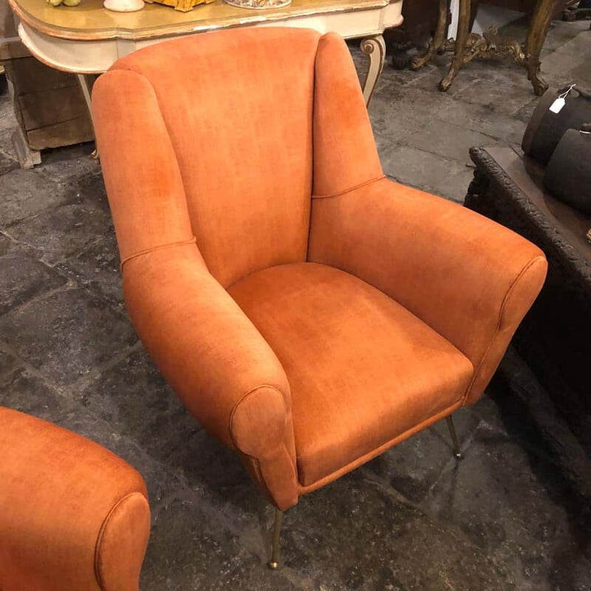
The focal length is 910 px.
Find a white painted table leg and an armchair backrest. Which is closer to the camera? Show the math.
White painted table leg: pixel (88, 100), depth ~ 271.5 cm
Armchair backrest: pixel (230, 142), depth ~ 194.5 cm
Depths: 194.5 < 271.5
Closer to the camera: armchair backrest
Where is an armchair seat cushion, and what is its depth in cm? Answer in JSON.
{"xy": [350, 364], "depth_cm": 182.8}
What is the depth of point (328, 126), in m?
2.016
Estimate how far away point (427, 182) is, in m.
3.278
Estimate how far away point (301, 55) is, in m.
1.998
